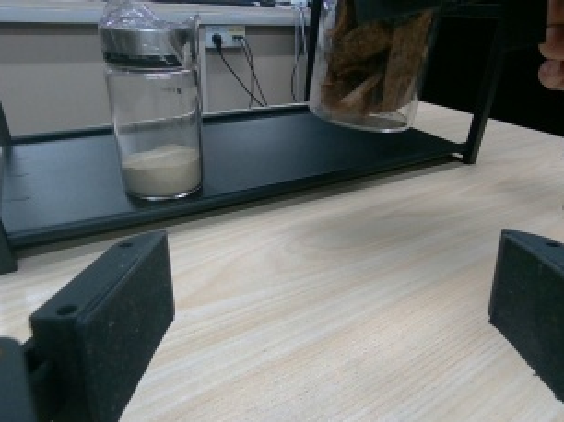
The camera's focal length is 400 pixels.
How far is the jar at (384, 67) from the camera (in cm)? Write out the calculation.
Physical span ≈ 5.9 cm
Edges: (316, 59), (422, 73)
Span in pixels = √((422 − 316)² + (73 − 59)²) = 107 px
Distance from the camera = focal length × physical span ÷ span in pixels = 400 × 5.9 ÷ 107 = 22.1 cm
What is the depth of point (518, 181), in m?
0.36
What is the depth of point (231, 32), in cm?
163.3
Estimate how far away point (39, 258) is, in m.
0.23
